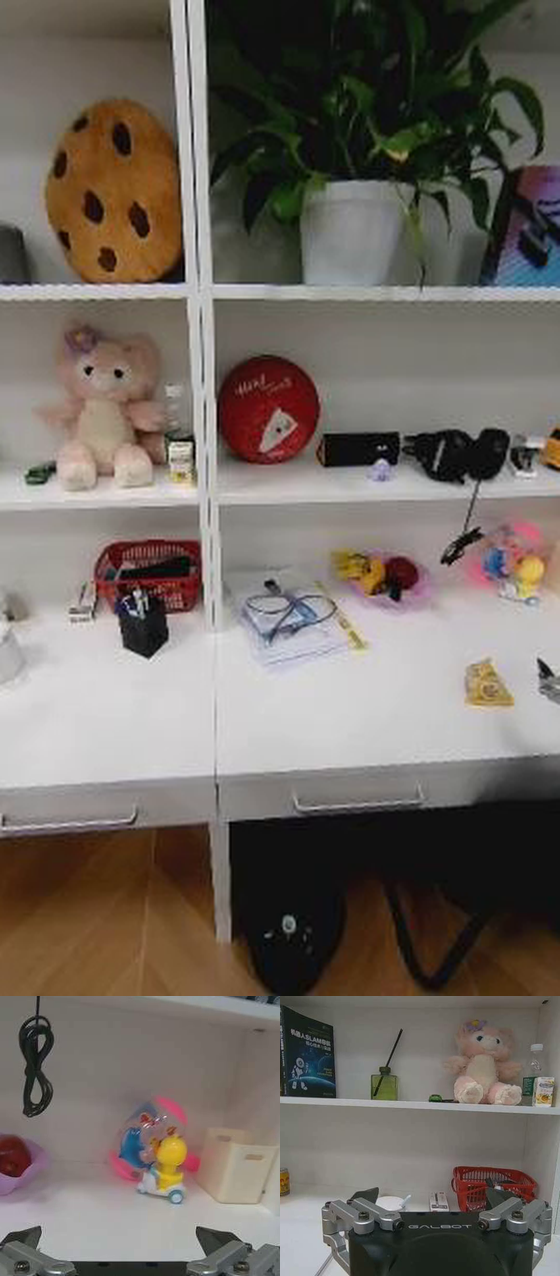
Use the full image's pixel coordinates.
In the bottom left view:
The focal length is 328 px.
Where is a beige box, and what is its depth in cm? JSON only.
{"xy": [244, 1176], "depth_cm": 59.0}
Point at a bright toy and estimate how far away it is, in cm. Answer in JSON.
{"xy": [160, 1155], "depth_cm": 57.5}
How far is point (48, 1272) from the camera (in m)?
0.12
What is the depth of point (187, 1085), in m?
0.69
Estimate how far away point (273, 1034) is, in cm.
60.4
